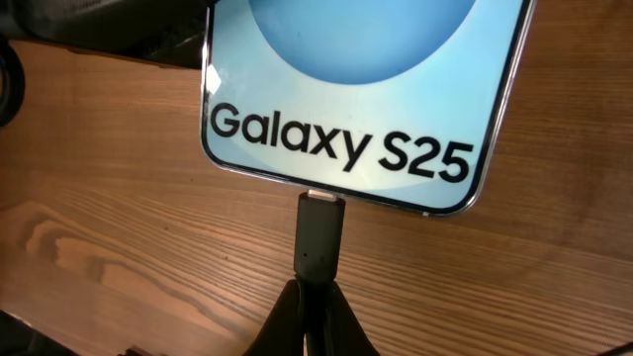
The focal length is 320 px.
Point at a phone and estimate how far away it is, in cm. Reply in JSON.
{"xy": [357, 85], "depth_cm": 6.8}
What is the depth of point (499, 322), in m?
0.27
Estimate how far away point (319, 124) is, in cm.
7.2
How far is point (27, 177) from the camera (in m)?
0.57
